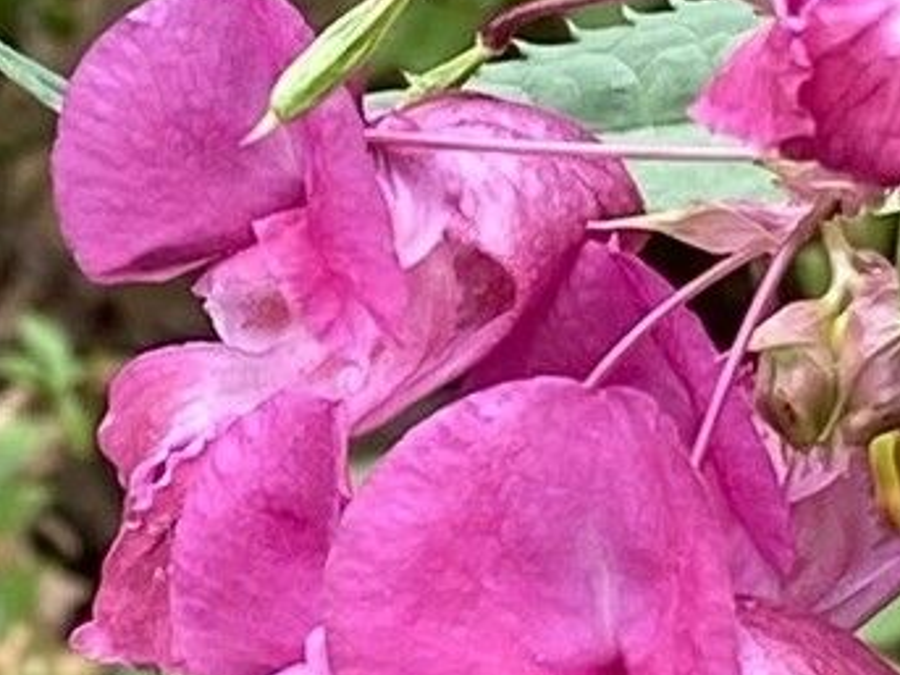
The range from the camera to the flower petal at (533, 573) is 258 millimetres.
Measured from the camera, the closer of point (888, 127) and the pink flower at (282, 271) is point (888, 127).
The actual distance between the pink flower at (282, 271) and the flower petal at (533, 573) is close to 28 millimetres.
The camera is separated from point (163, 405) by 277 millimetres.
